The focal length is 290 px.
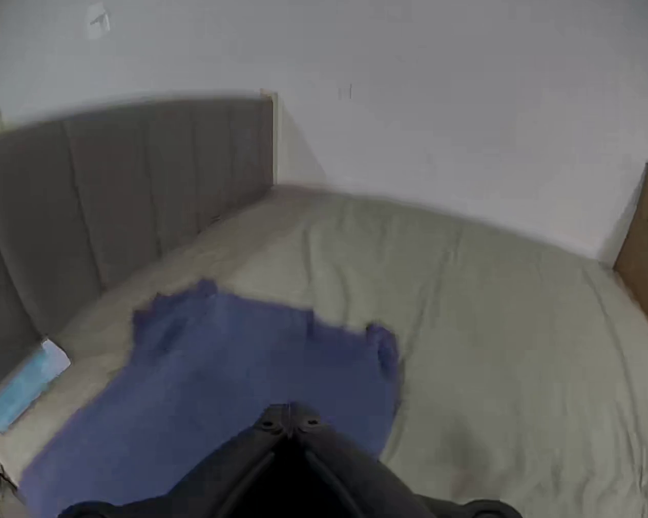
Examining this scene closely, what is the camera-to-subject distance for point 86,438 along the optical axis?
8.01 inches

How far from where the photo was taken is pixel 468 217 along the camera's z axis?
0.978m

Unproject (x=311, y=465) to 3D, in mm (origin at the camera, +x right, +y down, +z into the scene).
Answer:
(-2, 60, 71)

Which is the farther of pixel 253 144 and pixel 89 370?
pixel 253 144

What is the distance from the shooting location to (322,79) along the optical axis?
92.4 centimetres

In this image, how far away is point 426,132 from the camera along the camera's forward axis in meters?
0.919

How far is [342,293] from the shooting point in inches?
19.82

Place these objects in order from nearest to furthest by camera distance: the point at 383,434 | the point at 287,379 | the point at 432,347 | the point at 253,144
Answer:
the point at 383,434
the point at 287,379
the point at 432,347
the point at 253,144

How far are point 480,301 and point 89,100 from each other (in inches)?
80.17

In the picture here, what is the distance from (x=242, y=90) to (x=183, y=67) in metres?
0.324

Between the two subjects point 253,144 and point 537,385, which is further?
point 253,144

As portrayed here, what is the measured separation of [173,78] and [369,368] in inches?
53.89

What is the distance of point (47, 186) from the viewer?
28.0cm

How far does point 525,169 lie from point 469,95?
314mm

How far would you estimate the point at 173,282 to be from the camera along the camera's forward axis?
0.486 m

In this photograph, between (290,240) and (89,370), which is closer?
(89,370)

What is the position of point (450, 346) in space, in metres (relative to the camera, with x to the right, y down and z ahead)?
(0.195, 0.128, 0.407)

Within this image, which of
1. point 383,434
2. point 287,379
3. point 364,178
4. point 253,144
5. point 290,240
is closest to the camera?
point 383,434

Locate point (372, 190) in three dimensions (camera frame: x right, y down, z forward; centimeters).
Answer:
(18.2, -25.6, 107.0)

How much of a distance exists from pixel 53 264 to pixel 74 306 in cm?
9.1

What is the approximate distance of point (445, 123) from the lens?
886 mm

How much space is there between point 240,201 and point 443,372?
73.3cm

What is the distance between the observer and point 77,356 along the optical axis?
0.987 feet
